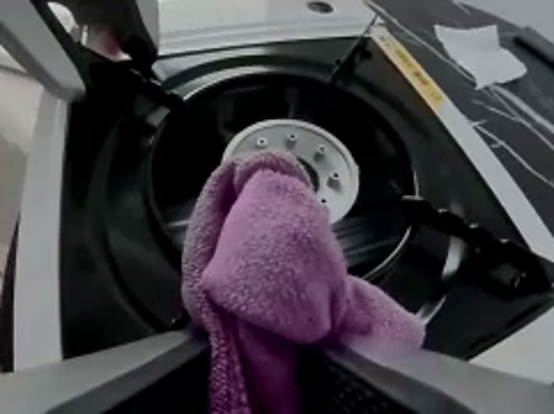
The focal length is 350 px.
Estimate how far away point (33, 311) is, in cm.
11.6
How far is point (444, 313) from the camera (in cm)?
12.8
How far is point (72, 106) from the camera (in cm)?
18.5
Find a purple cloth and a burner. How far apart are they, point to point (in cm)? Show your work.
Purple cloth: at (270, 286), depth ≈ 9.4 cm
Burner: at (332, 169), depth ≈ 17.6 cm
Offset across the image ≈ 4.7 cm
Depth offset = 17.6 - 9.4 = 8.2 cm
Straight-line distance = sqrt(offset across the image^2 + depth offset^2) = sqrt(4.7^2 + 8.2^2) = 9.5 cm
